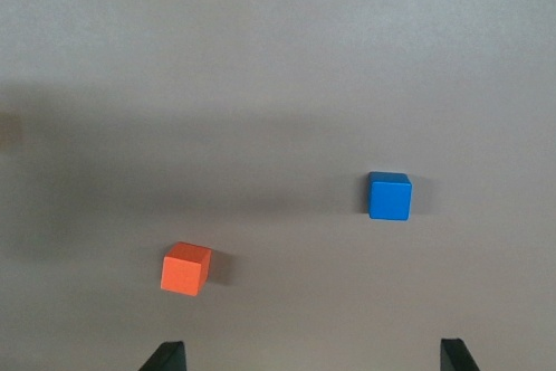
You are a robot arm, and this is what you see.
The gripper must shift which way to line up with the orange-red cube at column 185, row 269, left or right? left
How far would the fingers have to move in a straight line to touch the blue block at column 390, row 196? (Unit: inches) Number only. 14.9
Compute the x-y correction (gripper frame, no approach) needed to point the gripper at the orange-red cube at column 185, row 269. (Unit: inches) 7.5 to the left and 3.6 down
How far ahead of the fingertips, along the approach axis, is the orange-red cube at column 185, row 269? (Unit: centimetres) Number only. 39.6
